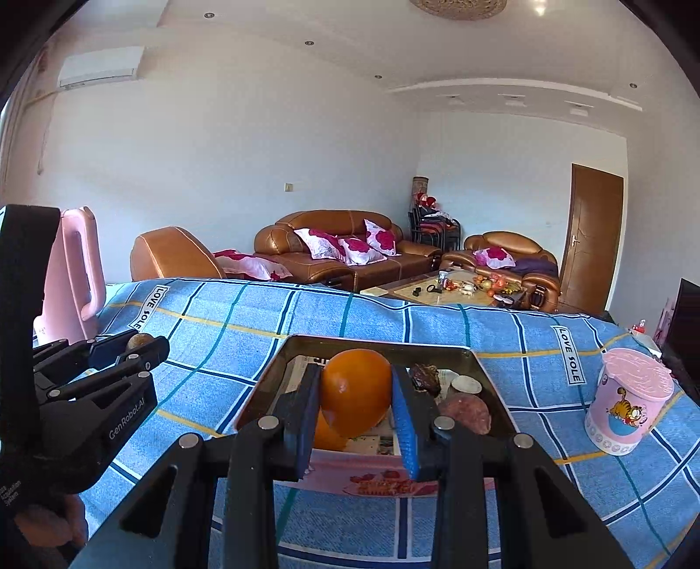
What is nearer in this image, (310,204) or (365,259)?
(365,259)

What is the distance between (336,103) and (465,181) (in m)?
2.309

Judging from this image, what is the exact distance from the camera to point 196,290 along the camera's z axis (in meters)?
0.371

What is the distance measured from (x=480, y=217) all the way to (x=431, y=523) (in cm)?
429.6

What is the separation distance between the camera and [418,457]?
64mm

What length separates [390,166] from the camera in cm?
364.4

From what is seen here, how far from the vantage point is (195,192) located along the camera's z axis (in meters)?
1.900

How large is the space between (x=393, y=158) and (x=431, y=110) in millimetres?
1277

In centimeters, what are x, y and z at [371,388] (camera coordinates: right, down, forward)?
(0.8, 3.7, 10.9)

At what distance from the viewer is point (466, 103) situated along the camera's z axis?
3001 mm

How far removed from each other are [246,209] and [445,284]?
1895mm

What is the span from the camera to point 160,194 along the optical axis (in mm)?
1669

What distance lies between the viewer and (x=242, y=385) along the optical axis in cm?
25.8

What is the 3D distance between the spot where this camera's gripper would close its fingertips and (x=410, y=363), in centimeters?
17.3

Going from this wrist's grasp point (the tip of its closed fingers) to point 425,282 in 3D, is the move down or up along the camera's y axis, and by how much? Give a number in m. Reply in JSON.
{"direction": "up", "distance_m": 0.166}

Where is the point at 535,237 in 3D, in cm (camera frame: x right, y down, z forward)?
(267.6, -93.3, 321.0)

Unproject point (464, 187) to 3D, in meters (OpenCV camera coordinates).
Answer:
(1.767, -1.798, 3.734)

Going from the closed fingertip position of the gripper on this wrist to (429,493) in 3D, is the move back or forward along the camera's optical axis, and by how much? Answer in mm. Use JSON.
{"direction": "forward", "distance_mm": 22}

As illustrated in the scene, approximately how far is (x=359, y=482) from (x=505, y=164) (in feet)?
14.559

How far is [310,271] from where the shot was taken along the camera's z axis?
1.969 meters

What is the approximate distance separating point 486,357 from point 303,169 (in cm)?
288.0

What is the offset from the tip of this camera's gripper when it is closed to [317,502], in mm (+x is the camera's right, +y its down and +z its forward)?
(-26, 103, 18)

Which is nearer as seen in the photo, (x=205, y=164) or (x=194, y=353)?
(x=194, y=353)

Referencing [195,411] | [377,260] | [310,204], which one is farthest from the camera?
[310,204]

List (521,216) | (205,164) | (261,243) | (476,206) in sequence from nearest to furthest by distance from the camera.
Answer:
(205,164) → (261,243) → (521,216) → (476,206)

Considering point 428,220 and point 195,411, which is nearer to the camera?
point 195,411

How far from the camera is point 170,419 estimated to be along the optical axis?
0.191m
